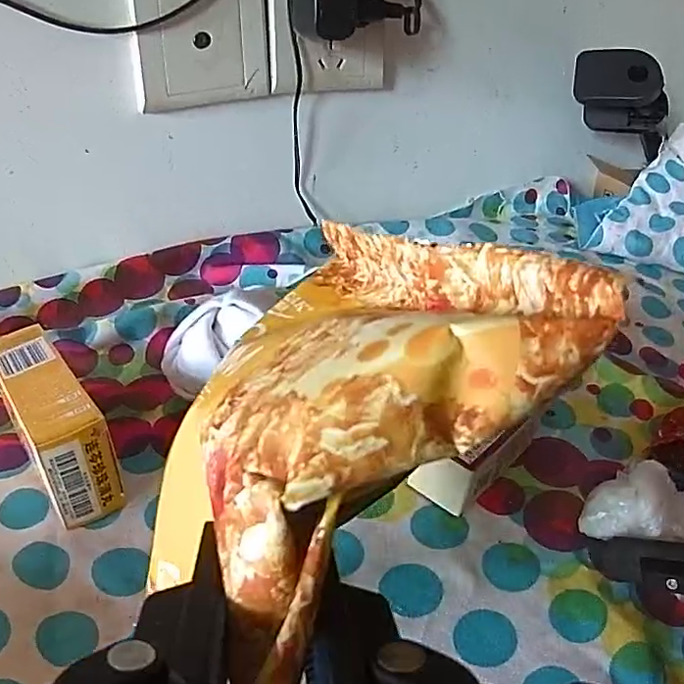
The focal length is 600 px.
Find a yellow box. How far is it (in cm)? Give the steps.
Pixel: (58, 419)
Endpoints: (23, 439), (95, 404)
Size in the image = sqrt((95 - 23)**2 + (439 - 404)**2) = 80 px
Real size ~ 3.1 cm
Distance from the camera = focal length * real size / size in the image = 600 * 3.1 / 80 = 23.2 cm
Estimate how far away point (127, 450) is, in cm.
28.1
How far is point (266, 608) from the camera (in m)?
0.089
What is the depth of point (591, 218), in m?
0.425
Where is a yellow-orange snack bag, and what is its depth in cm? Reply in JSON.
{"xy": [286, 433], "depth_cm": 9.1}
